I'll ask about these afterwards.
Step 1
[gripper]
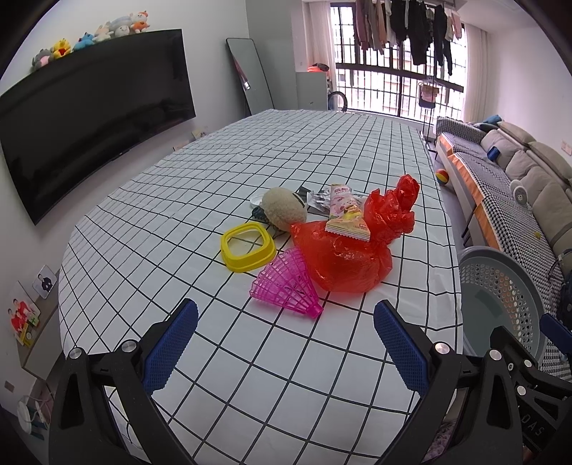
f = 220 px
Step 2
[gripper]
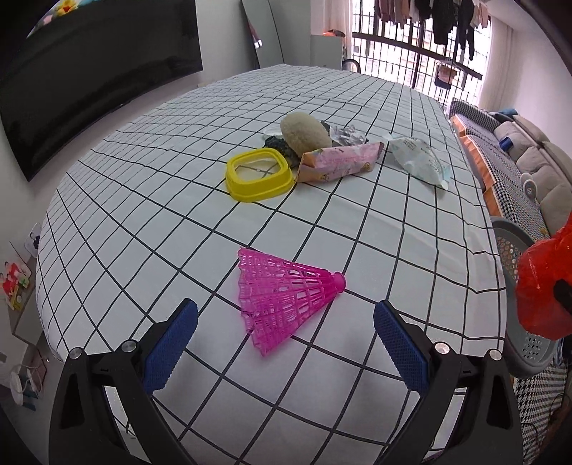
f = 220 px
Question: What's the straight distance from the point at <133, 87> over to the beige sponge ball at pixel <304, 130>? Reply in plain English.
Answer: Around 142.1 centimetres, point to point.

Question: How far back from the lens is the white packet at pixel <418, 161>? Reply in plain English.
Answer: Roughly 23.2 centimetres.

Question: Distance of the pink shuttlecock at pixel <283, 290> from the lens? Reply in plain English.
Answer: The pink shuttlecock at pixel <283, 290> sits about 12.6 centimetres away.

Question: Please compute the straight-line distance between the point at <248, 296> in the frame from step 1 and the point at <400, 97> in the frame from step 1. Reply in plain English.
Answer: I'd say 412.4 centimetres.

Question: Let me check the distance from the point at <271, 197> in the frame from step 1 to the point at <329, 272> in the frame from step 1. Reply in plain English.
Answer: About 13.2 centimetres, straight-line.

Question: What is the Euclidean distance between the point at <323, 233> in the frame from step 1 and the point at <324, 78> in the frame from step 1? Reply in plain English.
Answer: Estimated: 236.4 centimetres.

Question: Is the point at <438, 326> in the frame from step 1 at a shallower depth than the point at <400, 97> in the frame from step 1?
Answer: Yes.

